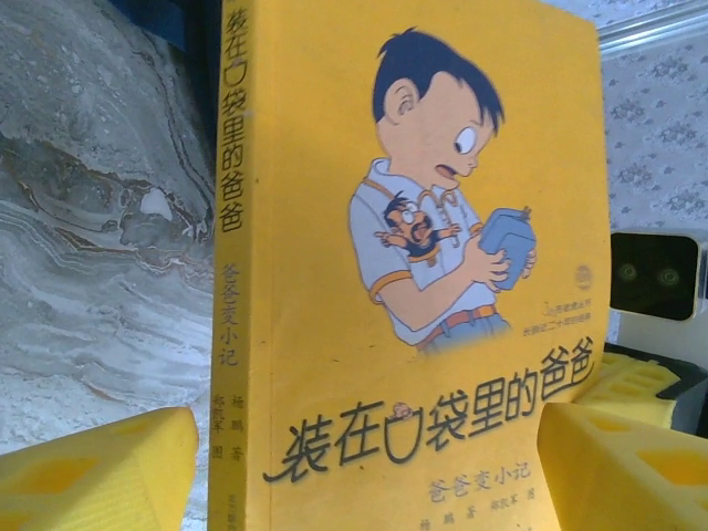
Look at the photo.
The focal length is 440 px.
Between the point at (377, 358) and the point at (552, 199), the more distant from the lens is the point at (552, 199).
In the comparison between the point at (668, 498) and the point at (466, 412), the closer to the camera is the point at (668, 498).
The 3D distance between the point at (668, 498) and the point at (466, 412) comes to 7.4cm.
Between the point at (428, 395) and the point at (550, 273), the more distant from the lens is the point at (550, 273).
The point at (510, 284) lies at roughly 14.1cm from the camera.
